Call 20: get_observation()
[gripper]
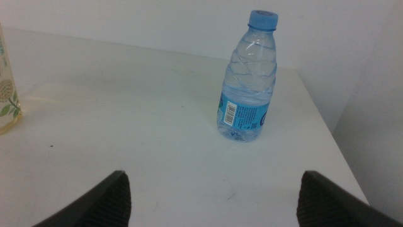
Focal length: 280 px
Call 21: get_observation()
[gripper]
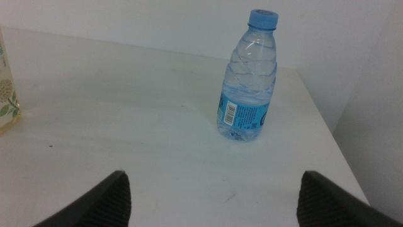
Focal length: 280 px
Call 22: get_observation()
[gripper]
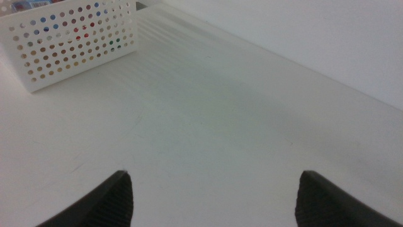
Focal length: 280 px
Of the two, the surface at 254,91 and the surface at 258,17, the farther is the surface at 258,17.
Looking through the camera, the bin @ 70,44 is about 519 mm away.
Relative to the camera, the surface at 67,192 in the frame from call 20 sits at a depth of 286 mm.
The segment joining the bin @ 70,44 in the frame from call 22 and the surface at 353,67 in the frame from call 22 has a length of 533 mm.
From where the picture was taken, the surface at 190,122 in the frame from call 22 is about 486 mm away.
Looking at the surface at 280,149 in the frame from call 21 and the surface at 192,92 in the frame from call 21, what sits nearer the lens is the surface at 280,149 in the frame from call 21.
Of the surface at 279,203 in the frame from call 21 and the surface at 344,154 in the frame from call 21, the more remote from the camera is the surface at 344,154 in the frame from call 21.
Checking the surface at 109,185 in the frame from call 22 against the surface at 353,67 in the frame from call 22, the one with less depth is the surface at 109,185 in the frame from call 22.
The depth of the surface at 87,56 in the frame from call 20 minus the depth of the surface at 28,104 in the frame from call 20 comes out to 151 mm.
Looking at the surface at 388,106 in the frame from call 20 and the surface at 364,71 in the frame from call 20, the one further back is the surface at 364,71 in the frame from call 20.
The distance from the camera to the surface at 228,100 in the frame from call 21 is 363 mm.
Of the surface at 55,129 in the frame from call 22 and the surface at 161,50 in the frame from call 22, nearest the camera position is the surface at 55,129 in the frame from call 22.
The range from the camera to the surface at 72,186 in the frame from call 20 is 293 mm.
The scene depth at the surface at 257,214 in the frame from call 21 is 294 mm.
